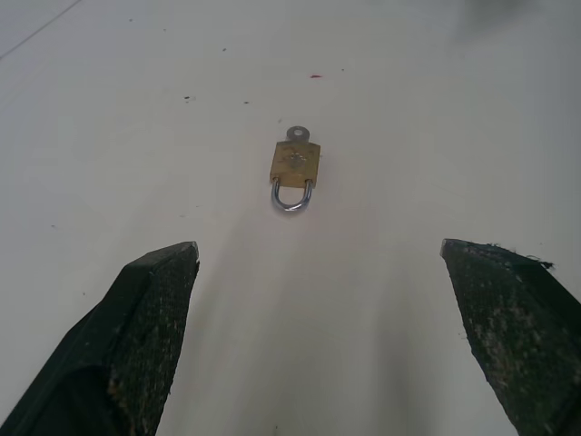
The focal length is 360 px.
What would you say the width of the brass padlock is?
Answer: About 2.4 centimeters across.
